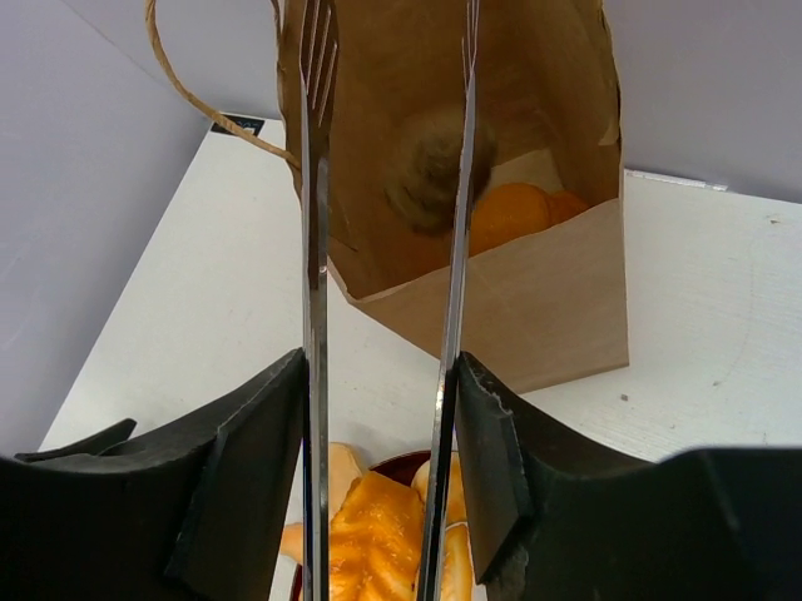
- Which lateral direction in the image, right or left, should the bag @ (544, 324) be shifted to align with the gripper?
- left
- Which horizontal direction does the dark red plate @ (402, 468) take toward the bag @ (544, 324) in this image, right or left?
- right
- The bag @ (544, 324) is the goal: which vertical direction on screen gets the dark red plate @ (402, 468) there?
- up
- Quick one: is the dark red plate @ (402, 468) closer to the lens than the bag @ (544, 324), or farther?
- farther
